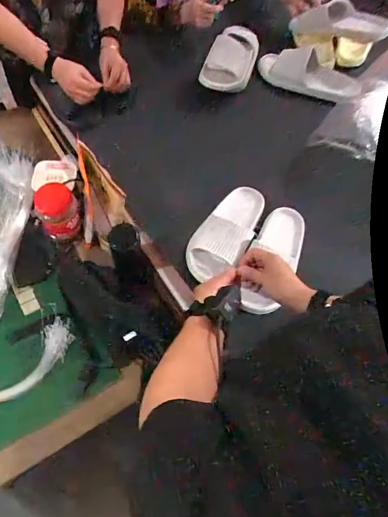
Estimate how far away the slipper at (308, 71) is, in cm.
112.0
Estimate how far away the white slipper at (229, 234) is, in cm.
83.5
